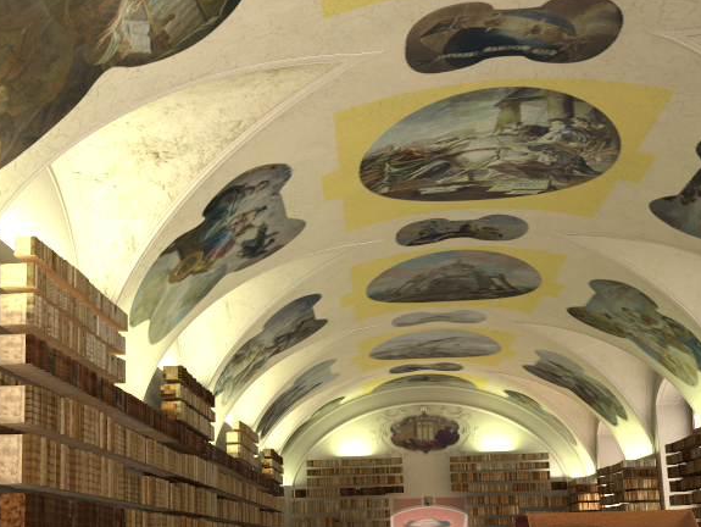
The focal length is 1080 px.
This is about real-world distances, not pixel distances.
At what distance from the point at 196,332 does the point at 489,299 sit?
776 centimetres

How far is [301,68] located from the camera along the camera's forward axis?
12.6 m

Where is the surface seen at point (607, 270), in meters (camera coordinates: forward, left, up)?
(21.59, -4.97, -0.15)

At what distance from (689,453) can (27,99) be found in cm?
1771

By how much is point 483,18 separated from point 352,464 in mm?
27380

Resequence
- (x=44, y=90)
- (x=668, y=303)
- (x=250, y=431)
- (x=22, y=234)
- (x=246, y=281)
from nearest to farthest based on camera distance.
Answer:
(x=44, y=90) < (x=22, y=234) < (x=246, y=281) < (x=668, y=303) < (x=250, y=431)

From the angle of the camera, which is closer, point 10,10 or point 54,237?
point 10,10

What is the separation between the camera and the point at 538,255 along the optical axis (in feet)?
71.8

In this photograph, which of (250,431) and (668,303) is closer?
(668,303)

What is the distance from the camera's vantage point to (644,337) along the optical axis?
24348mm

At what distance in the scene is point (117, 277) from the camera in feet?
46.6

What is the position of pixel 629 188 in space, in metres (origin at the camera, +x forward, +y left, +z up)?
(17.39, -4.32, 1.15)

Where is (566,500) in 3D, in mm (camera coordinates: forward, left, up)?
(37476, -7396, -8164)

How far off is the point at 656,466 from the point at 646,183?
1427 centimetres

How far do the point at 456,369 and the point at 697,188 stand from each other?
20.0 meters

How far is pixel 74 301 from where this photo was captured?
11572 millimetres

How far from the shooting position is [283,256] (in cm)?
1889

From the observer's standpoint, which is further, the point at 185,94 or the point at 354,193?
the point at 354,193

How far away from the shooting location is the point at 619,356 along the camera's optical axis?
2869 cm

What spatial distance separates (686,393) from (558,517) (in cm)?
1743

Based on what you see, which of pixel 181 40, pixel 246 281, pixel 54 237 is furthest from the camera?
pixel 246 281

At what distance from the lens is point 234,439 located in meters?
25.4

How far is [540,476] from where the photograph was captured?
124 ft
